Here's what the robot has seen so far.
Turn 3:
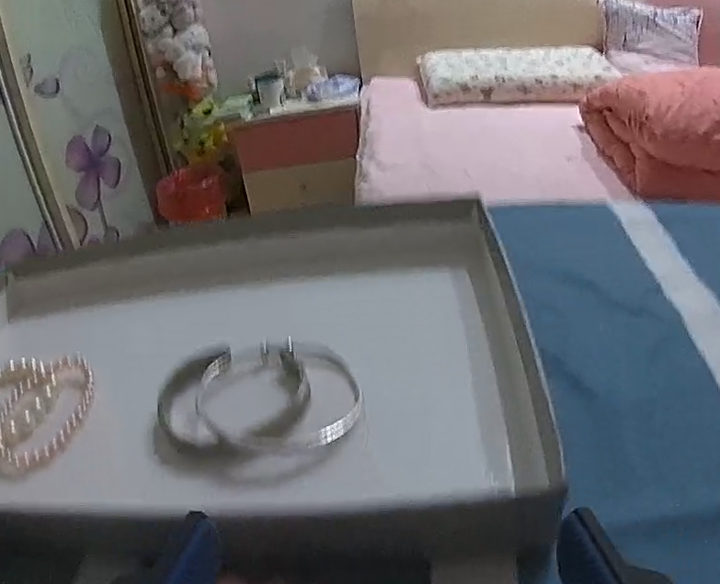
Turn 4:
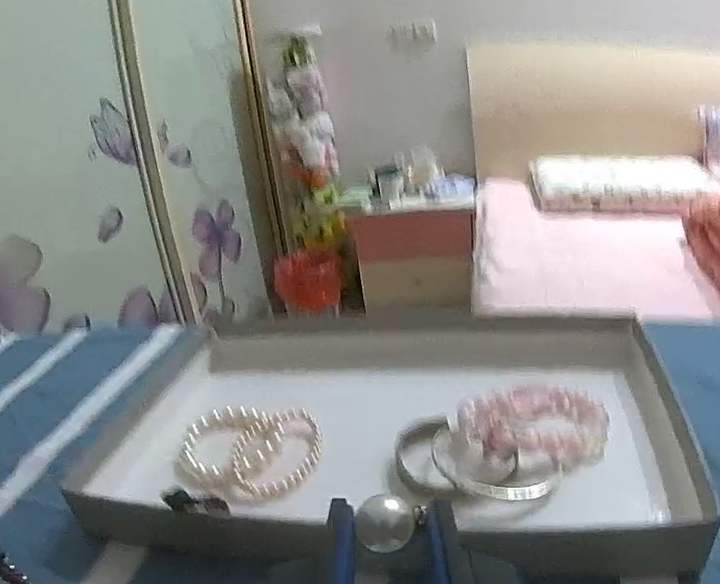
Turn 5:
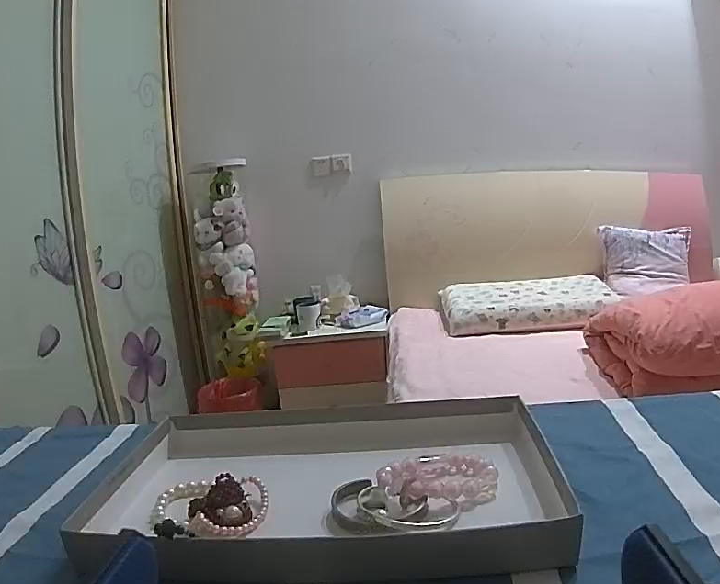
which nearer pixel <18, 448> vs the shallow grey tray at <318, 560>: The shallow grey tray at <318, 560>.
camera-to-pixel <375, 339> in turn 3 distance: 0.27m.
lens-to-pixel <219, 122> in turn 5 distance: 2.38m.
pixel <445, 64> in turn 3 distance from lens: 1.78m.
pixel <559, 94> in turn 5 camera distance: 2.26m.
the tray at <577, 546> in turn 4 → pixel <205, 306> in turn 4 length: 1.76m.
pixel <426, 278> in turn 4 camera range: 2.09m.
